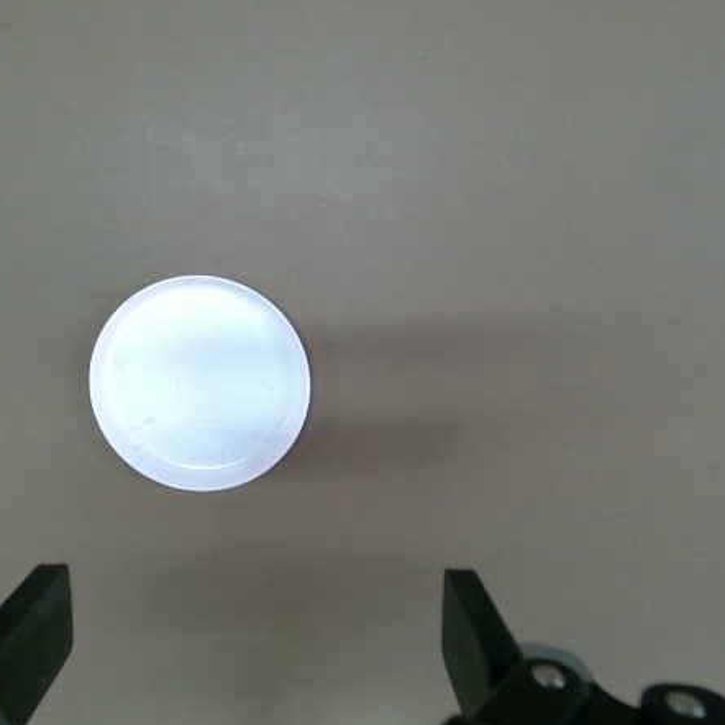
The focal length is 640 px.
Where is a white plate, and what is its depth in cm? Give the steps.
Pixel: (202, 379)
Endpoints: (89, 383), (310, 383)
Apparent size = 310 − 89 = 221 px
True size ≈ 18.6 cm
Distance = focal length × true size ÷ apparent size = 640 × 18.6 ÷ 221 = 53.9 cm
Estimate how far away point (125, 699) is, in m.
0.593
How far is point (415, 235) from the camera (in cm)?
52.7
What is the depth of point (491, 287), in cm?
53.5
